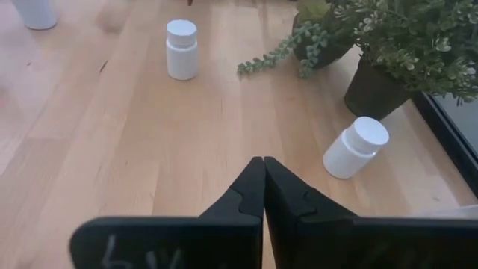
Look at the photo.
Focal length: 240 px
longest side of the white bottle at (362,138) = 77 mm
width of the cap at (181,28) in scene = 34 mm
the white bottle at (362,138) observed depth = 235 mm
the white bottle at (362,138) aperture needed = 39 mm
camera depth of the cap at (181,28) = 295 mm
the cap at (181,28) to the white bottle at (362,138) straight line = 240 mm
